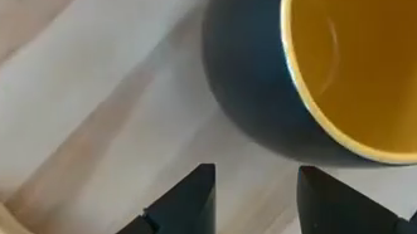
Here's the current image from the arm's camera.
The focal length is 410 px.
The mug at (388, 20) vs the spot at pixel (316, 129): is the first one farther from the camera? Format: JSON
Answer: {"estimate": true}
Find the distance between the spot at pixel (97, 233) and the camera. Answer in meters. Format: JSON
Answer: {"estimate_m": 0.218}
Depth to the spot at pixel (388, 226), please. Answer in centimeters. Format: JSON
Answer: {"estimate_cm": 7.0}
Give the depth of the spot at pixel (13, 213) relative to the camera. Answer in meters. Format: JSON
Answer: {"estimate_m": 0.207}
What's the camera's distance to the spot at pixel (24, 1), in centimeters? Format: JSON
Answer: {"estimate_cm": 19.8}
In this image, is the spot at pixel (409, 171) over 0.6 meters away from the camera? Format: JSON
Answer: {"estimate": false}
